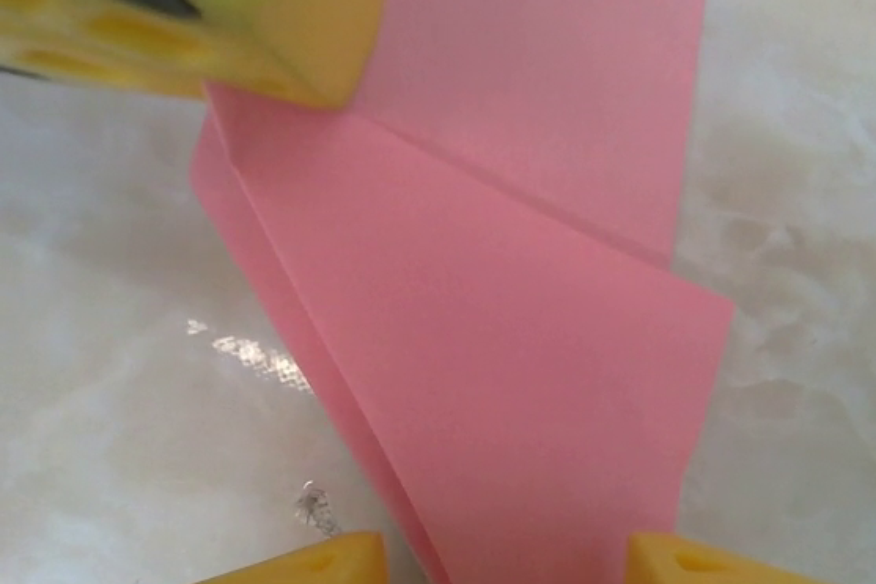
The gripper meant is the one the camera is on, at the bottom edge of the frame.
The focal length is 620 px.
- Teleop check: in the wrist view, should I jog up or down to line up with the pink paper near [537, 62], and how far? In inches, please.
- Seen from the wrist camera, the pink paper near [537, 62] sits off the gripper axis vertically, at 2.6 in up.
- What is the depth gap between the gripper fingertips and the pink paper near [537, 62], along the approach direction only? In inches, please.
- Along the gripper's pointing direction, the pink paper near [537, 62] lies ahead of the fingertips by 2.8 in.
